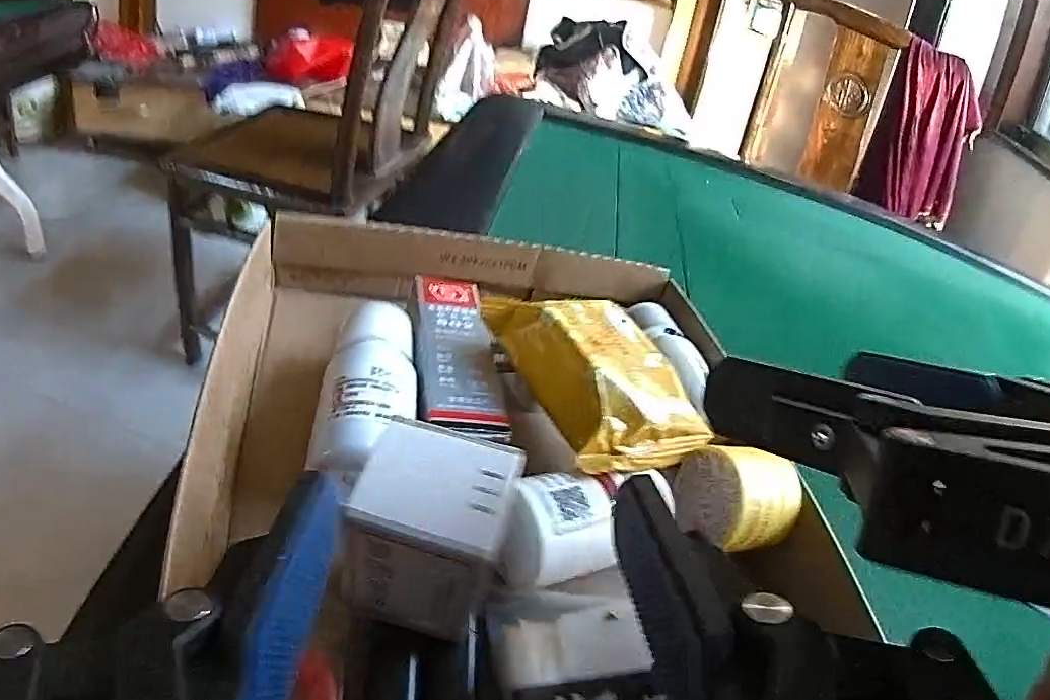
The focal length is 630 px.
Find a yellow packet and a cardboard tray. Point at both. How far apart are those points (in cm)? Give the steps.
Yellow packet: pixel (601, 378), depth ≈ 20.0 cm
Cardboard tray: pixel (307, 269), depth ≈ 28.0 cm
Difference across the image ≈ 12.6 cm
Depth difference = 28.0 − 20.0 = 8.0 cm
Distance = √(difference across the image² + depth difference²) = √(12.6² + 8.0²) = 14.9 cm
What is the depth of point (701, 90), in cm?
198.1
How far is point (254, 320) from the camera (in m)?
0.239
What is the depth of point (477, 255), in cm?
29.1
